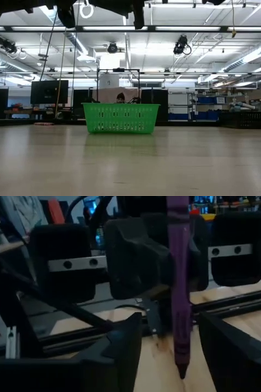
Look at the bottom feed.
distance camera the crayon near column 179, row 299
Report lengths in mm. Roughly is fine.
Looks like 94 millimetres.

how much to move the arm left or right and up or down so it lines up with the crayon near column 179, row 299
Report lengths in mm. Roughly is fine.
The offset is 2 millimetres right and 17 millimetres up.

